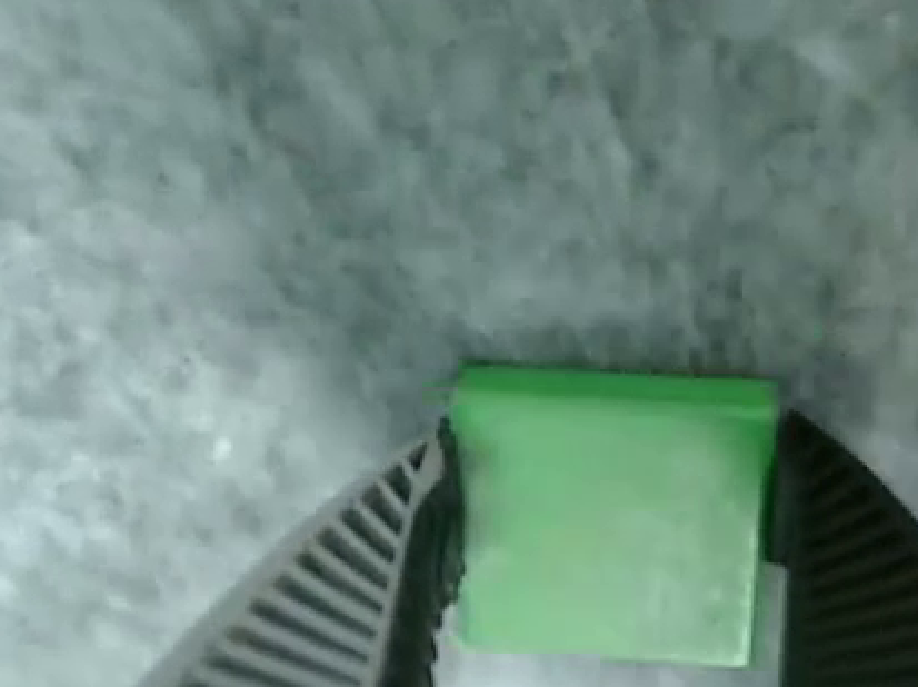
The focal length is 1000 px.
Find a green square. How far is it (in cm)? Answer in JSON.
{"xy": [612, 488], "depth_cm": 10.9}
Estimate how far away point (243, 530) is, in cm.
11.7
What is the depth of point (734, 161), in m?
0.099
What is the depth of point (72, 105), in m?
0.092
